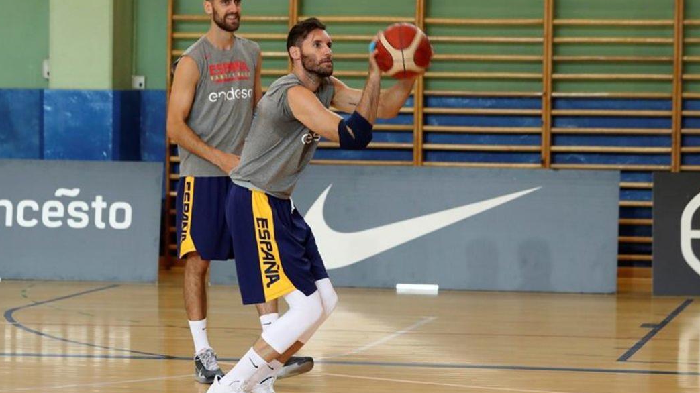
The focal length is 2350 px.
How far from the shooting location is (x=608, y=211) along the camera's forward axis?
664 inches

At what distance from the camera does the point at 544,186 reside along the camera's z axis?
16999 millimetres

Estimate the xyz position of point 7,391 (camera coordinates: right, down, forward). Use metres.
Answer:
(-1.33, 0.76, 9.14)

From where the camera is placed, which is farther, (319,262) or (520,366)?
(520,366)

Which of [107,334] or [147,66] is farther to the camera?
[147,66]

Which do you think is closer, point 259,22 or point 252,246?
point 252,246

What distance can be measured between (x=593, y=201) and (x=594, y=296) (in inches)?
29.2

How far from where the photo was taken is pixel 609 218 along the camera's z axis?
1684cm

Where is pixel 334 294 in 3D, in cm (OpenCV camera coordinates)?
(-6, 36, 869)

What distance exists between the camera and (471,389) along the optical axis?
373 inches

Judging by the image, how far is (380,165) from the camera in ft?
60.3

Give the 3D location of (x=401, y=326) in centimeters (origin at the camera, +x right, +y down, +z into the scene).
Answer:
(29, 74, 1338)

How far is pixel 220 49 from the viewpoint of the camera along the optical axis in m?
10.5

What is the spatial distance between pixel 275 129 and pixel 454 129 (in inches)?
472

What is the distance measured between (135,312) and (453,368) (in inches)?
162

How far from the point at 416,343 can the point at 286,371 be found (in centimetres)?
243

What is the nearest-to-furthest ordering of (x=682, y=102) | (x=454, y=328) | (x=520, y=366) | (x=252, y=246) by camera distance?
1. (x=252, y=246)
2. (x=520, y=366)
3. (x=454, y=328)
4. (x=682, y=102)

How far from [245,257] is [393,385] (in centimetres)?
131

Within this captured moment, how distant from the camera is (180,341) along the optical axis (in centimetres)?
1201

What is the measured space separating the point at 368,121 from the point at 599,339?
486 centimetres

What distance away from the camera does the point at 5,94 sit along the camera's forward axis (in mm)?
20934

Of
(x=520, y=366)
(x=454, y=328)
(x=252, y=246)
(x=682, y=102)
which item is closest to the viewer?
(x=252, y=246)

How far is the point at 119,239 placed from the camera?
1754 centimetres
